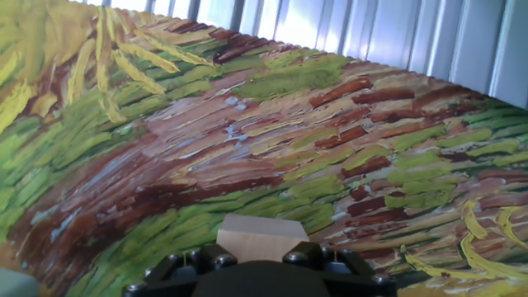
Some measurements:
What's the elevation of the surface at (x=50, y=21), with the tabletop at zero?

0 mm

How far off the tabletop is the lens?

346 mm

